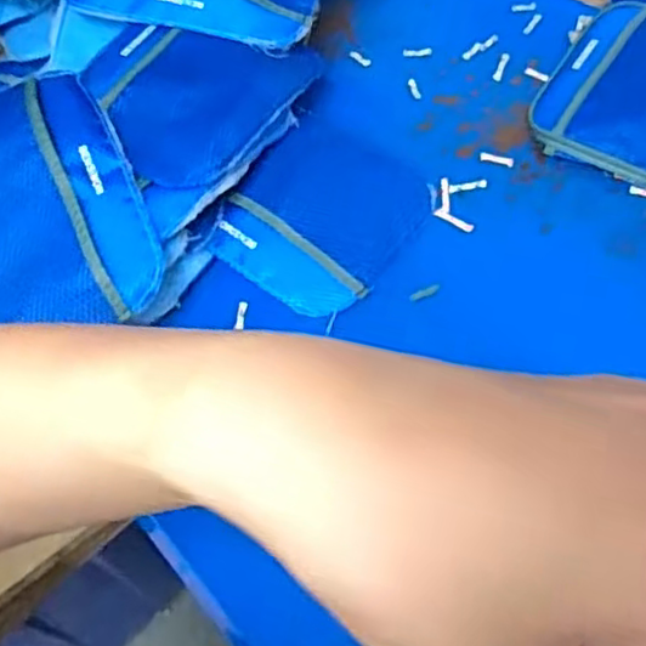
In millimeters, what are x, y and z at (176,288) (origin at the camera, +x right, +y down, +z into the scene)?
(-99, -25, 517)

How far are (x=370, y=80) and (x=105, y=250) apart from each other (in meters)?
0.288

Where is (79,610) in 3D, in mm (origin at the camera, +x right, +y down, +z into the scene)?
(-348, 403, 1155)

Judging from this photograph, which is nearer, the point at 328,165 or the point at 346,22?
the point at 328,165

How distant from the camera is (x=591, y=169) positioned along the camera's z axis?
555 millimetres

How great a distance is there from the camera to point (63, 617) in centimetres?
114.9

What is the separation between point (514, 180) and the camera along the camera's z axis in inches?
21.94

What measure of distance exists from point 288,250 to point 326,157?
0.091 m

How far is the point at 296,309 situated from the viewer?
0.518 m

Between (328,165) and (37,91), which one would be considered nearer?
(37,91)

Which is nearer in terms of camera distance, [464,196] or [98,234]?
[98,234]

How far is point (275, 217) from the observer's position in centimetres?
53.0

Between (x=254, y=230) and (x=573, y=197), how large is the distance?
0.765 ft

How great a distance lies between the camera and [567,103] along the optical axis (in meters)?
0.588

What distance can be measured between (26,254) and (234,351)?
33.7 cm

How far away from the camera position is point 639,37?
24.16 inches

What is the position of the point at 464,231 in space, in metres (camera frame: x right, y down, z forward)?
(0.101, -0.067, 0.538)

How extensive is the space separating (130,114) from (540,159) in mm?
304

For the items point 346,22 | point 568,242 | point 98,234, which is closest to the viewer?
point 98,234

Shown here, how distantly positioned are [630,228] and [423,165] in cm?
15.5

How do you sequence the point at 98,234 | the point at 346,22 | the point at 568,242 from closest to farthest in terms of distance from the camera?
the point at 98,234, the point at 568,242, the point at 346,22

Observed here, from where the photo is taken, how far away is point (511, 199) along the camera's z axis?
1.801 feet

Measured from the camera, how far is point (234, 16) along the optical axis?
1.842 ft
